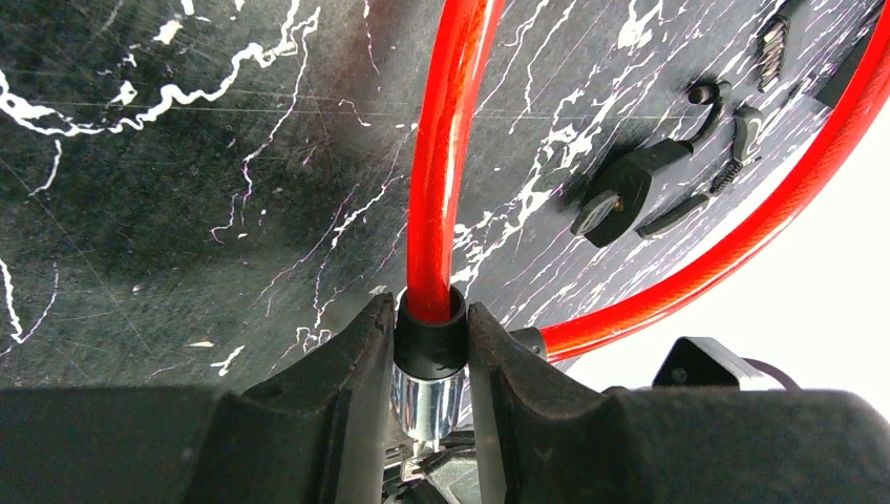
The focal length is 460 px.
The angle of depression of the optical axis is 28°.
